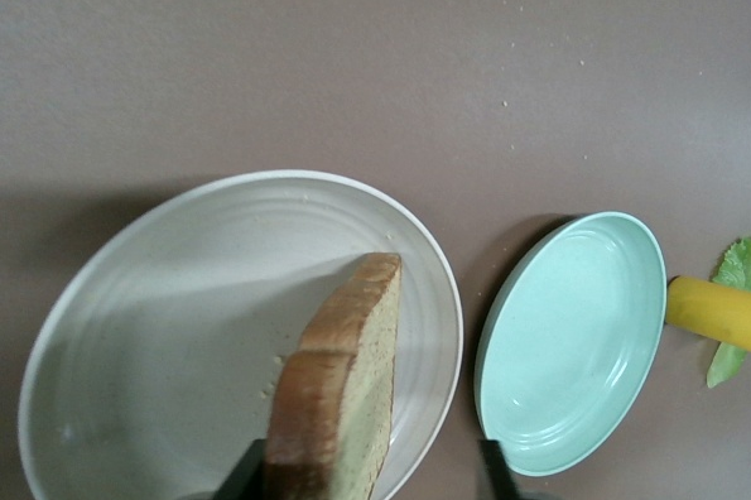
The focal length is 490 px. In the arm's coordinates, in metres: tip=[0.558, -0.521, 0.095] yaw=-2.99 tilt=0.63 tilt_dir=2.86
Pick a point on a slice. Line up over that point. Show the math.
Slice: pixel (332, 405)
Where the gripper would land: (360, 441)
Gap right in the picture ~ -0.023 m
Gap up in the picture ~ 0.042 m
Picture right, in the arm's axes = (cos(yaw), sin(yaw)) = (cos(-2.99), sin(-2.99)) = (-0.989, -0.151)
Picture up, in the arm's axes = (-sin(yaw), cos(yaw)) = (0.151, -0.989)
Move = gap right * picture right + gap up * picture up = -0.023 * (-0.989, -0.151) + 0.042 * (0.151, -0.989) = (0.029, -0.038) m
Target = tip + move = (0.558, -0.521) + (0.029, -0.038) = (0.587, -0.559) m
Length of the move = sqrt(0.029**2 + (-0.038)**2) = 0.048 m
Lined up before the move (within 0.02 m)? 0.048 >= 0.02, so no
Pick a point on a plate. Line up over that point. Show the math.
Plate: pixel (573, 323)
Where the gripper would land: (360, 441)
Gap right in the picture ~ 0.229 m
Gap up in the picture ~ -0.050 m, ignoring height (the point only appears above the landing spot because of the viewpoint)
Picture right, in the arm's axes = (cos(yaw), sin(yaw)) = (cos(-2.99), sin(-2.99)) = (-0.989, -0.151)
Picture up, in the arm's axes = (-sin(yaw), cos(yaw)) = (0.151, -0.989)
Move = gap right * picture right + gap up * picture up = 0.229 * (-0.989, -0.151) + (-0.050) * (0.151, -0.989) = (-0.234, 0.015) m
Target = tip + move = (0.558, -0.521) + (-0.234, 0.015) = (0.324, -0.506) m
Length of the move = sqrt((-0.234)**2 + 0.015**2) = 0.234 m
Lined up before the move (within 0.02 m)? 0.234 >= 0.02, so no
